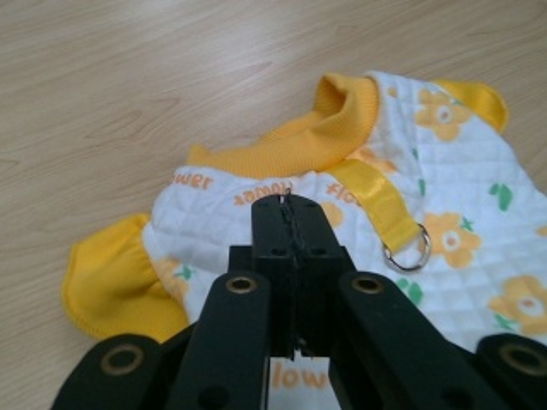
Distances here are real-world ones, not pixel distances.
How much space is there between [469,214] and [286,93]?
0.128 meters

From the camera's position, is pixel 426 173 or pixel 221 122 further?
pixel 221 122

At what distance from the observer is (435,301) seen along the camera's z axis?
0.523 feet

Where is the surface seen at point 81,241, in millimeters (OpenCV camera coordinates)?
(-84, 16, 156)

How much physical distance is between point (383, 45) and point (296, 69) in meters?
0.074

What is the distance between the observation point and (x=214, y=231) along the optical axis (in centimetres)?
14.9

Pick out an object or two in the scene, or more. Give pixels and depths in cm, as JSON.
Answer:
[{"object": "yellow strap", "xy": [387, 212], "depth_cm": 17.1}, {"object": "yellow ribbed collar", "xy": [327, 128], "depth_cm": 19.3}]

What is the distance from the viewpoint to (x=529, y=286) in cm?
16.1

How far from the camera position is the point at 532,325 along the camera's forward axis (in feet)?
0.475

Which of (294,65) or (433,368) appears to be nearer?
(433,368)

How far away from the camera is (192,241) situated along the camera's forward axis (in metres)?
0.151

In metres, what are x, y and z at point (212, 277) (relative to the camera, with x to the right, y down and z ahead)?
(-0.023, 0.028, 0.140)

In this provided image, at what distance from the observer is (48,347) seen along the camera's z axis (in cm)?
14.2

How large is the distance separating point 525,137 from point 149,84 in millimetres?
236

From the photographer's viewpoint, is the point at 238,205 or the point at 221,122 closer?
the point at 238,205

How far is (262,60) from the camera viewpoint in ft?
0.854

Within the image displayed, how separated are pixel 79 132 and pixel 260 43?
0.143 meters

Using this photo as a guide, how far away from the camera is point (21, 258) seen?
162 mm
